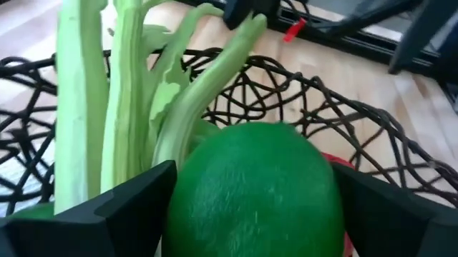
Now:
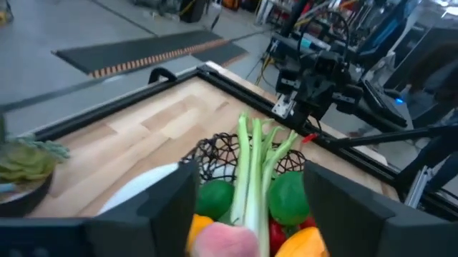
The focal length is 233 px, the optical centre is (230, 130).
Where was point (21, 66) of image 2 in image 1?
out of view
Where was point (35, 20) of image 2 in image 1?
out of view
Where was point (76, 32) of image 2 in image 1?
out of view
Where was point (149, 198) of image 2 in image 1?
on the gripper
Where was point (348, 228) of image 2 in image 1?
on the gripper
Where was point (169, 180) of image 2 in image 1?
on the gripper
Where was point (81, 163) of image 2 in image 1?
out of view
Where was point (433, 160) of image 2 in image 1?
out of view
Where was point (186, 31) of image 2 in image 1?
out of view
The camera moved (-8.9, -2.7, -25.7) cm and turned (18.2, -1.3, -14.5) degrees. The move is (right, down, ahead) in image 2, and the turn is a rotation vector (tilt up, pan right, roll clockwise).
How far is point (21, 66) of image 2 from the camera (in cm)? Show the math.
In image 1: out of view, so can't triangulate
Depth by eye ≈ 172.0 cm
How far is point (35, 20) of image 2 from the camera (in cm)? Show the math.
In image 1: out of view, so can't triangulate
Depth by eye ≈ 227.1 cm
